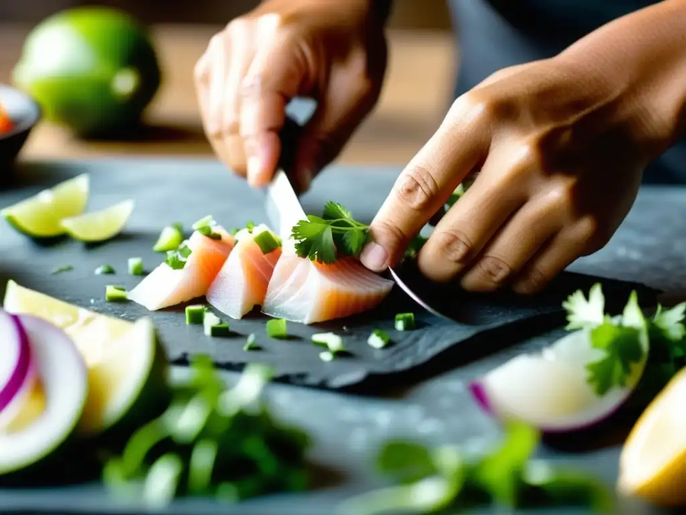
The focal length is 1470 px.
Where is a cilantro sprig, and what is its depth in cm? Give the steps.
Position in the image: (330, 235)
Edge pixels: (293, 239), (368, 229)
Size in the image = √((368 - 293)² + (239 - 229)²) = 76 px
Actual size ≈ 3.3 cm
Depth = focal length · actual size / size in the image = 1470 · 3.3 / 76 = 63.8 cm
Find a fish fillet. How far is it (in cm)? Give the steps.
Position in the image: (322, 290)
Edge pixels: (267, 291), (392, 285)
Size in the image = √((392 - 267)² + (291 - 285)²) = 125 px
Actual size ≈ 5.5 cm
Depth = focal length · actual size / size in the image = 1470 · 5.5 / 125 = 64.7 cm
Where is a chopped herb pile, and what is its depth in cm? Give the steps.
Position in the image: (212, 445)
Edge pixels: (105, 467), (305, 432)
Size in the image = √((305 - 105)² + (467 - 432)²) = 203 px
Actual size ≈ 7.2 cm
Depth = focal length · actual size / size in the image = 1470 · 7.2 / 203 = 52.1 cm
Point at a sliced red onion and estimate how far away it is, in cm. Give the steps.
Position in the image: (551, 387)
Edge pixels: (470, 393), (639, 379)
Size in the image = √((639 - 470)² + (393 - 379)²) = 170 px
Actual size ≈ 6.4 cm
Depth = focal length · actual size / size in the image = 1470 · 6.4 / 170 = 55.3 cm
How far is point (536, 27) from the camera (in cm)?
85.7
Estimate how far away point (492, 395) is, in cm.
55.5
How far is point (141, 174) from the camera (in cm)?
83.7
